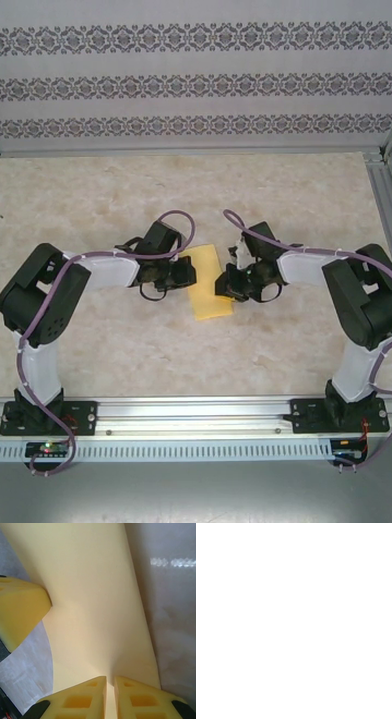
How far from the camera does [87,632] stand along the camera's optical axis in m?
0.09

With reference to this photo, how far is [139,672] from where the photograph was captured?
0.08 meters

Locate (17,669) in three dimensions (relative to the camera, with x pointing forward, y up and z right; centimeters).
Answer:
(23.6, -6.9, -11.5)

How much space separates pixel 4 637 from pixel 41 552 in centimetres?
5.3

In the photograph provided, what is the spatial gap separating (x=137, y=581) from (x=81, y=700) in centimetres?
5.6

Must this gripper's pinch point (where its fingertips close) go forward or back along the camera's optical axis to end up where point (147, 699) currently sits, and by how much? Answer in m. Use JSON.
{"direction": "back", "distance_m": 0.025}

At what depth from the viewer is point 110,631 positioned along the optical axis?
80 mm

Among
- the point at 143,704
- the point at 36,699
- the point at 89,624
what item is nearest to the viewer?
the point at 143,704

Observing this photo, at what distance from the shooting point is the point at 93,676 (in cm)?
10.4

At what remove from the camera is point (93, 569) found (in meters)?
0.07

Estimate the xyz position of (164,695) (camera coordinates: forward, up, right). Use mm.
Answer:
(64, -31, 28)

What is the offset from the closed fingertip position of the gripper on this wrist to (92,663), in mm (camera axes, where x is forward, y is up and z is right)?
(7, 10, -12)

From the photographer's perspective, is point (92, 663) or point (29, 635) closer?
point (92, 663)

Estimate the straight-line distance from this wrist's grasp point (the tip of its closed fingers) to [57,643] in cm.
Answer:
5.1

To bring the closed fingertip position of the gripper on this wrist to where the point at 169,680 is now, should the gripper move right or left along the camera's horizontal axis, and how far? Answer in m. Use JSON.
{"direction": "right", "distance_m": 0.022}

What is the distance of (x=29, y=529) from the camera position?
0.326 ft

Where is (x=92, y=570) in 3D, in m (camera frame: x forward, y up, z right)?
(0.075, 0.023, -0.002)

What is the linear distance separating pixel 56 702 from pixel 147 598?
54 millimetres

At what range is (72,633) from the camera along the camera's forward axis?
0.10 m

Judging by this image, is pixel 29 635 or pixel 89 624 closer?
pixel 89 624

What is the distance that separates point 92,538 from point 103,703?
0.07 metres

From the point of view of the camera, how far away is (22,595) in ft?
0.29

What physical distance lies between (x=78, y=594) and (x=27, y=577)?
60 mm

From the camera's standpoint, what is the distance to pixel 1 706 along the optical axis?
0.40 m

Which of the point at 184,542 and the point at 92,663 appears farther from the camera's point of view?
the point at 92,663

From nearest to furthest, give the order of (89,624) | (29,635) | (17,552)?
1. (89,624)
2. (17,552)
3. (29,635)
